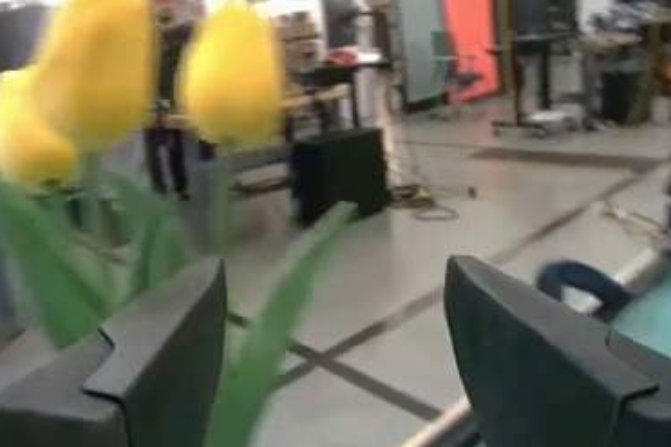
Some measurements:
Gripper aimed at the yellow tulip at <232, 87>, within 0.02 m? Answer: No
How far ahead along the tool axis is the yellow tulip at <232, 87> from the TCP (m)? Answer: Roughly 0.083 m
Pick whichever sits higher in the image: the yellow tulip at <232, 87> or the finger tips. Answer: The yellow tulip at <232, 87>
